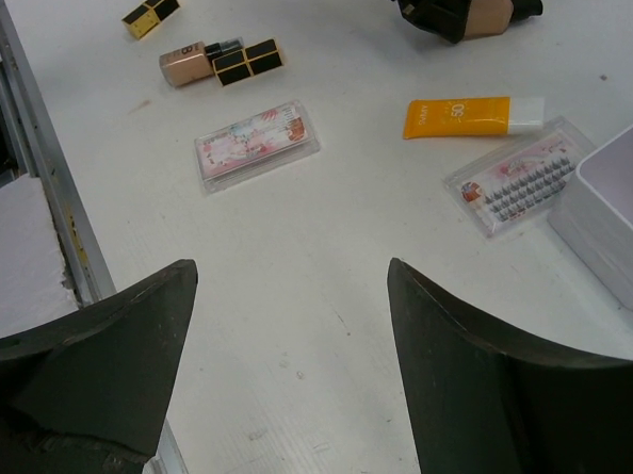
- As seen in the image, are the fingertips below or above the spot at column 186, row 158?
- In the image, the fingertips are below the spot at column 186, row 158.
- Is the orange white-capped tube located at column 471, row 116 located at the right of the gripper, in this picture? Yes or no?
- Yes
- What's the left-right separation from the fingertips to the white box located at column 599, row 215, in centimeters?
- Best guess: 19 cm right.
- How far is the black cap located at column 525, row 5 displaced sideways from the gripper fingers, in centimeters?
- That's 22 cm right.
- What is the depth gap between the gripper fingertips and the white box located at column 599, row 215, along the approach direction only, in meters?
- Something like 0.09 m.
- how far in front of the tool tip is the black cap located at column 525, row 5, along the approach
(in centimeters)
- The black cap located at column 525, row 5 is 35 cm ahead.
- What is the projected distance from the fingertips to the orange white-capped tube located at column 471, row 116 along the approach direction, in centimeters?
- 22 cm forward.
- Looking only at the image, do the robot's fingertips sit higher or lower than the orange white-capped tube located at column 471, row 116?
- In the image, the robot's fingertips appear lower than the orange white-capped tube located at column 471, row 116.
